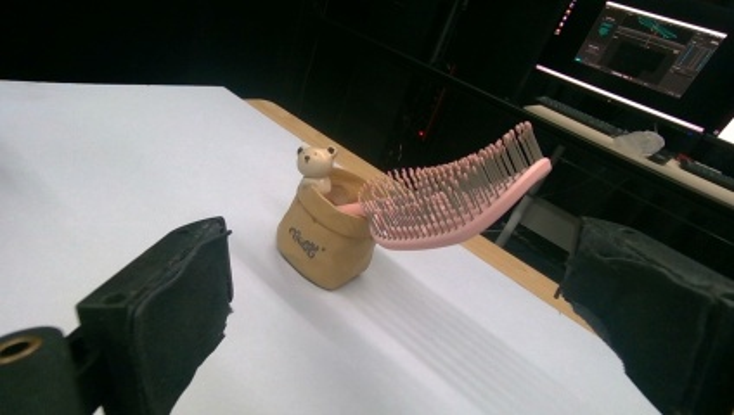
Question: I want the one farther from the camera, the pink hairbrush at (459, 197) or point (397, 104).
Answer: Point (397, 104)

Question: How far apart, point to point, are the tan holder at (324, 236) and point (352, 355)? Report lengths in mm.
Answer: 88 millimeters

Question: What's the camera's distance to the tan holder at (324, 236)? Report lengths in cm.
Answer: 28.7 centimeters

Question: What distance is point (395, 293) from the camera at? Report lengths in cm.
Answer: 33.7 centimeters

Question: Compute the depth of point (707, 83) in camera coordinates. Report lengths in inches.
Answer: 47.9 inches

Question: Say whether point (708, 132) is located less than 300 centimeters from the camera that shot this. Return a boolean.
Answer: True

